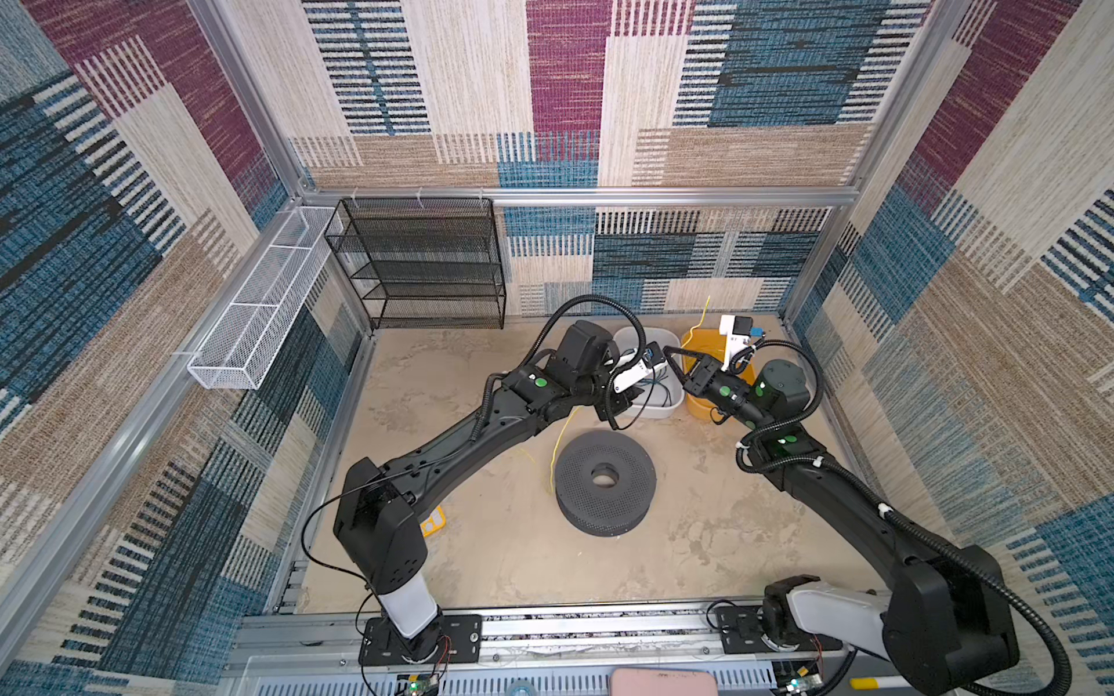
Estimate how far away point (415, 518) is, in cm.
43.6
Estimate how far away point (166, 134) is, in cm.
64.3
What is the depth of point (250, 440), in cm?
79.7
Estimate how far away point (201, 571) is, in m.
0.685
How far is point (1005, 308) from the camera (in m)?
0.660
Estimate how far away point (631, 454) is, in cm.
90.1
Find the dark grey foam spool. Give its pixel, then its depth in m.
(588, 508), 0.824 m
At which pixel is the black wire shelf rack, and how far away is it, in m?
(412, 263), 1.123 m
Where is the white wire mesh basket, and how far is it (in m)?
(238, 354), 0.709 m
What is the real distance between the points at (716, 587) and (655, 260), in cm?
76.2
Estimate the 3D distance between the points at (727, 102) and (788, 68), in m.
0.110
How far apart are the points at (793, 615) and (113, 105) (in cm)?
114.8
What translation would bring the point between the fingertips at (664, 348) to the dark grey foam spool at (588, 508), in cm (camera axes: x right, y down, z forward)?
-12.6, 29.7, 6.4
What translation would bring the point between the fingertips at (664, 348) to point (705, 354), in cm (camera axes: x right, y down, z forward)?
5.4, 1.1, -5.4
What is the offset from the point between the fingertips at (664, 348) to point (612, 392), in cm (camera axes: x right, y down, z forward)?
-9.7, 7.1, -7.4
